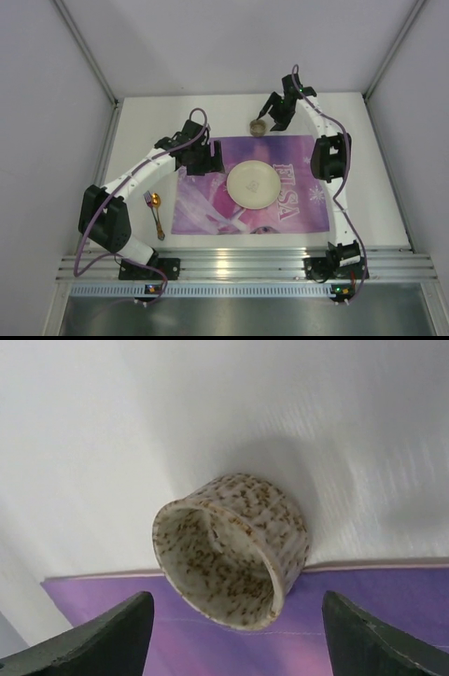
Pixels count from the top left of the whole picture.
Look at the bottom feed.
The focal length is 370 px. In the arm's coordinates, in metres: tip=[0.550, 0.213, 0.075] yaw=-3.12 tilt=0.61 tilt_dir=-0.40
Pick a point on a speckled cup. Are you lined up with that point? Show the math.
Speckled cup: pixel (233, 551)
Spot straight below the gripper: (290, 537)
Offset right in the image ≈ -0.028 m
Offset up in the image ≈ -0.015 m
Image right, in the arm's axes = (cos(yaw), sin(yaw)) = (cos(-3.12), sin(-3.12)) = (-1.000, -0.022)
Image up, in the arm's axes = (-sin(yaw), cos(yaw)) = (0.022, -1.000)
Move = offset right × image right + offset up × image up = -0.028 × (-1.000, -0.022) + (-0.015) × (0.022, -1.000) = (0.028, 0.016) m
New position = tip + move = (0.550, 0.213) + (0.028, 0.016) = (0.578, 0.229) m
Distance to move = √(0.028² + 0.016²) = 0.032 m
Lined up (within 0.02 m)? 0.032 ≥ 0.02, so no
